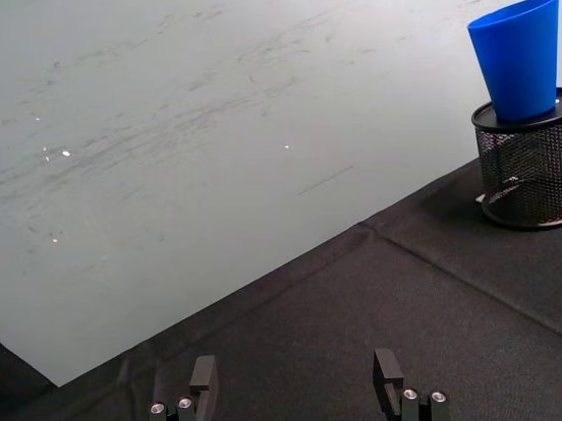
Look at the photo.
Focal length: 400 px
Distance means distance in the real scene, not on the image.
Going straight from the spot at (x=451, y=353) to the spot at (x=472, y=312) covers 1.6 inches.
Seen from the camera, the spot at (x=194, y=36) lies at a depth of 23.5 inches.
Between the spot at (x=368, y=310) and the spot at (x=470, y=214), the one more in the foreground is the spot at (x=368, y=310).
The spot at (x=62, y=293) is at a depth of 25.9 inches.
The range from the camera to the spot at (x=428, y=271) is 13.8 inches.
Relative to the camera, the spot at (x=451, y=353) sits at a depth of 10.7 inches.
